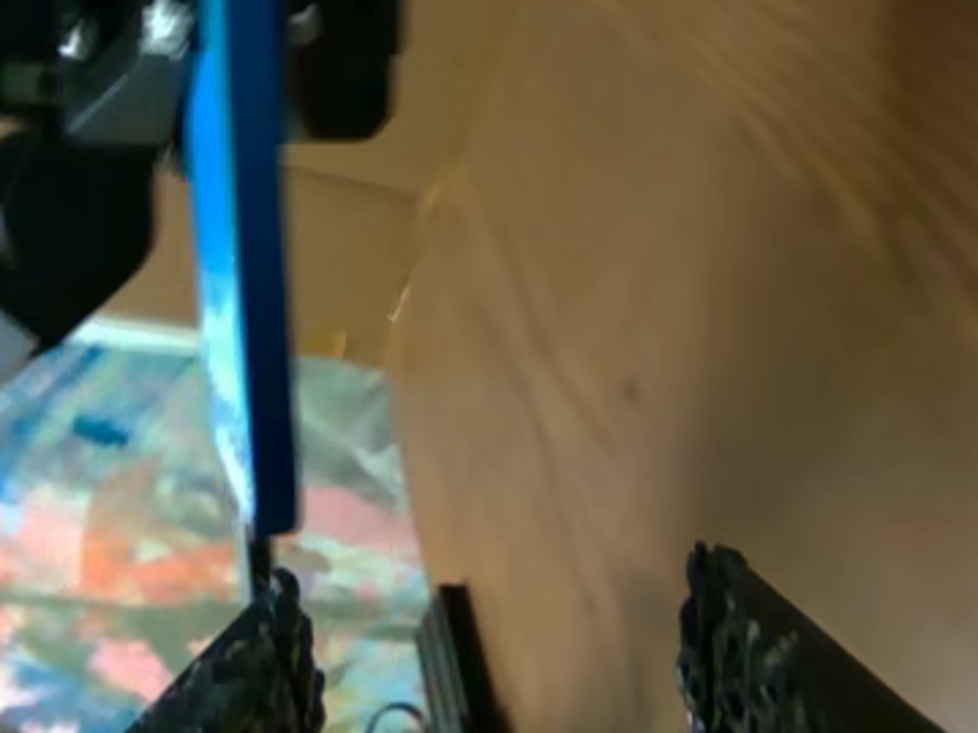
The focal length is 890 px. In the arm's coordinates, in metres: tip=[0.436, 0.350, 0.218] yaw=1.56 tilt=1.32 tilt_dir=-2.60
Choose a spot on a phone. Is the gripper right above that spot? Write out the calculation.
Phone: pixel (232, 189)
Spot straight below the gripper: right of the picture
Error right in the picture ≈ -0.004 m
Error up in the picture ≈ 0.053 m
Picture right, in the arm's axes = (cos(yaw), sin(yaw)) = (cos(1.56), sin(1.56)) = (0.011, 1.000)
Picture up, in the arm's axes = (-sin(yaw), cos(yaw)) = (-1.000, 0.011)
Move = error right × picture right + error up × picture up = -0.004 × (0.011, 1.000) + 0.053 × (-1.000, 0.011) = (-0.053, -0.003) m
Target = tip + move = (0.436, 0.350) + (-0.053, -0.003) = (0.383, 0.347) m
Length of the move = √((-0.053)² + (-0.003)²) = 0.053 m
Lined up (within 0.02 m)? 0.053 ≥ 0.02, so no
